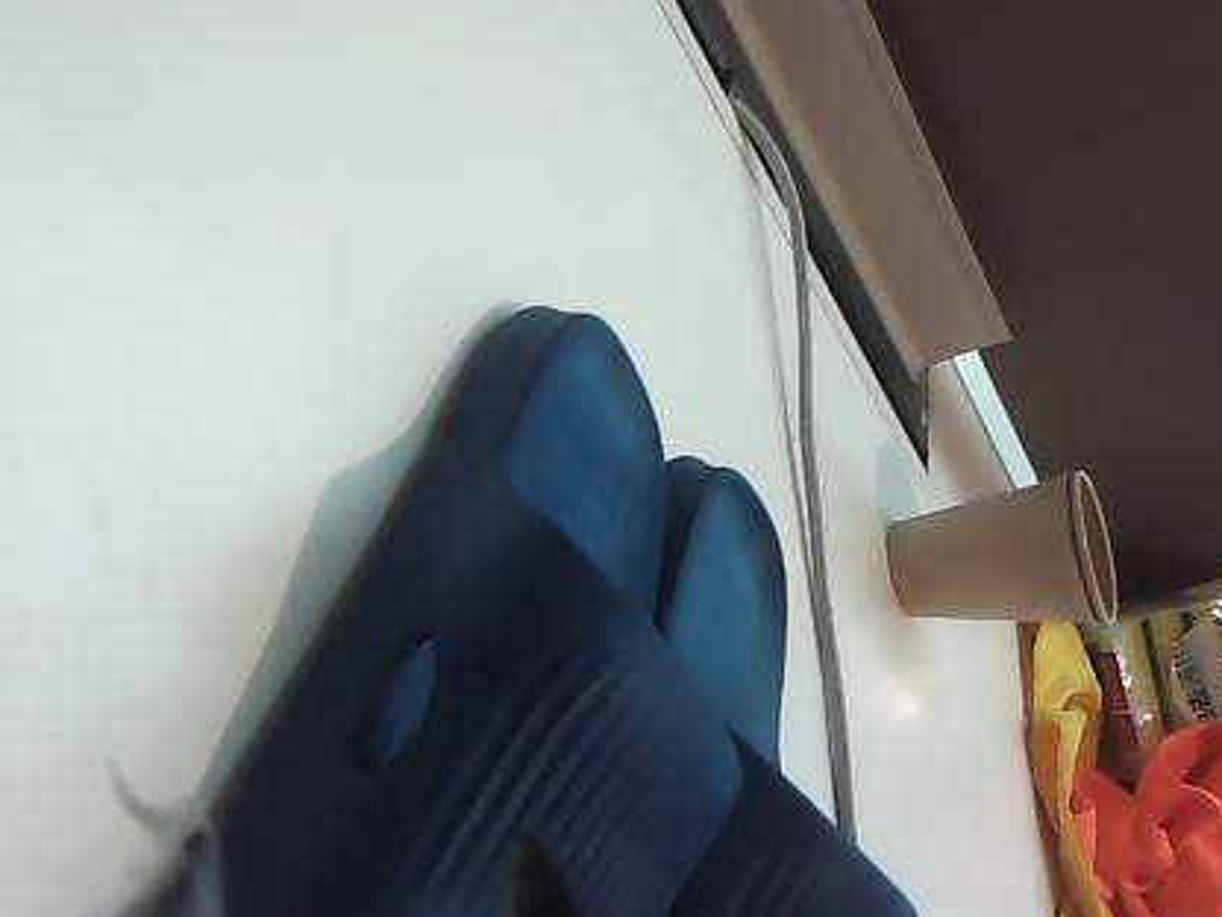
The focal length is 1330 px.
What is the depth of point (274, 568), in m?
0.31
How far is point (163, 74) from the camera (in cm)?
31.7
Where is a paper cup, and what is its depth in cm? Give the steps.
Pixel: (1023, 551)
Edges: (1001, 495), (1001, 618)
Size in the image = 618 − 495 = 123 px
True size ≈ 6.4 cm
Depth = focal length × true size / size in the image = 1330 × 6.4 / 123 = 69.2 cm
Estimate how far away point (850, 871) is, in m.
0.37
